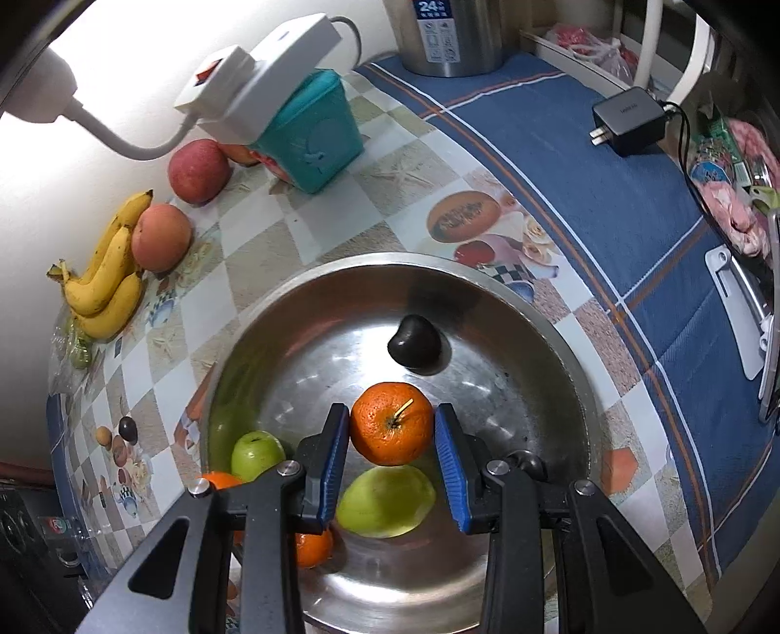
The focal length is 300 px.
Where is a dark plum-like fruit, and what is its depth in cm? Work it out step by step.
Pixel: (415, 342)
Edges: (396, 331), (439, 357)
Size in the image = sqrt((439 - 396)^2 + (357 - 331)^2) = 50 px
Actual size ≈ 2.7 cm
Distance = focal length * actual size / size in the image = 300 * 2.7 / 50 = 16.2 cm
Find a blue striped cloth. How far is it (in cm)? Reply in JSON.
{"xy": [610, 195], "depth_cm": 16.5}
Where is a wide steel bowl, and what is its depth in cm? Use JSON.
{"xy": [546, 332], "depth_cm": 12.9}
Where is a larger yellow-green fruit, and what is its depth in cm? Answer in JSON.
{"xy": [385, 503], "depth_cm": 12.6}
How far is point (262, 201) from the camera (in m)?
0.242
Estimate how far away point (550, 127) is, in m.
0.190
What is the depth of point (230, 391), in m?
0.175
